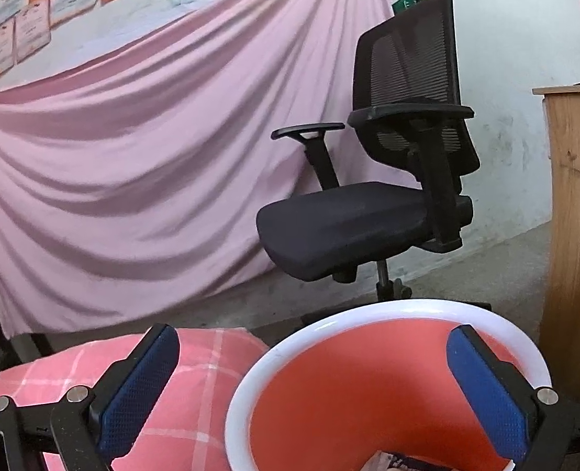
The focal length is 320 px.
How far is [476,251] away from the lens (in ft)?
4.409

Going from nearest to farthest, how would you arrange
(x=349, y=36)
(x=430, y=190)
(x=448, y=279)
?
(x=430, y=190) → (x=349, y=36) → (x=448, y=279)

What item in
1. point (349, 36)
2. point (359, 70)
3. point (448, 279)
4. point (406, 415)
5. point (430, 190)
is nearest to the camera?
point (406, 415)

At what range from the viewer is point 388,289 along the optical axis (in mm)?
834

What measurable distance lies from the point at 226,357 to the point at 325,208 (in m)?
0.489

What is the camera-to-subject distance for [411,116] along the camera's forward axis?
0.434 m

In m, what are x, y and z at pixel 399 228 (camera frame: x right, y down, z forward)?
(0.188, -0.011, 0.534)

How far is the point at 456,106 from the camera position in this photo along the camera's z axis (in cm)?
44.8

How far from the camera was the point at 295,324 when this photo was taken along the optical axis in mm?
1224

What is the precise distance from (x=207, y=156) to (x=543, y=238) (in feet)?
5.238

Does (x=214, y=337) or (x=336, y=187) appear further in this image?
(x=336, y=187)

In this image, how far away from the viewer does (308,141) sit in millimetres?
950

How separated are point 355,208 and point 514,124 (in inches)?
46.49

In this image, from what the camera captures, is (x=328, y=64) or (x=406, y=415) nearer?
(x=406, y=415)

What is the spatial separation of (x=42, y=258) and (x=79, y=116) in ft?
1.772

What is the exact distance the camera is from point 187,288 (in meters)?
1.080

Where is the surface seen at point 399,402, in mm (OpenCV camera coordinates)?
(137, 214, 354)

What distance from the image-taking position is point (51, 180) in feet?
2.999

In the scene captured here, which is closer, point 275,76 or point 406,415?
point 406,415

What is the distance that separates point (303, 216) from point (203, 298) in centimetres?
57.5

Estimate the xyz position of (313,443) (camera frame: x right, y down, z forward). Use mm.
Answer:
(24, 243, 320)

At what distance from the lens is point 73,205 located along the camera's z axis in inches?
37.57

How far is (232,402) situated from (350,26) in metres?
1.171
